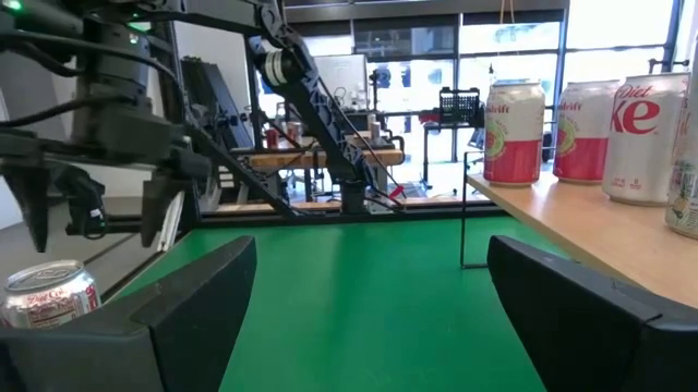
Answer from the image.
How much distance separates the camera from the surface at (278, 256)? 674 millimetres.
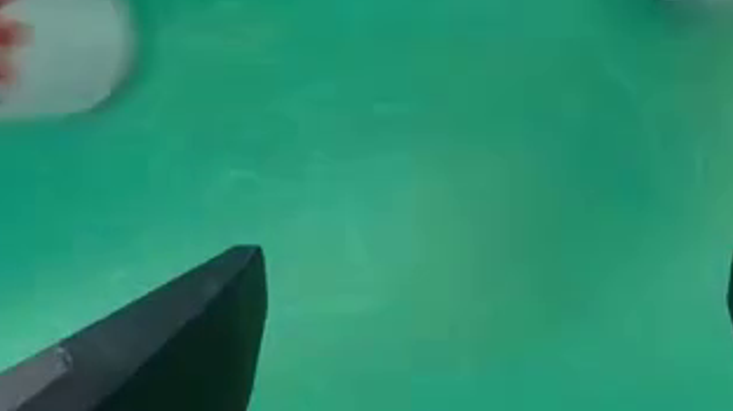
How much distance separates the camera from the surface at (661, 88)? 280 millimetres.
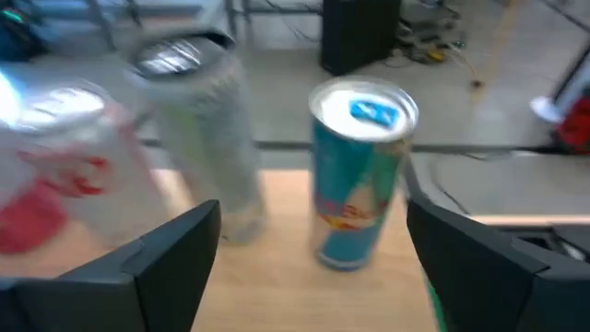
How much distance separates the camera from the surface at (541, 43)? 2624 millimetres.
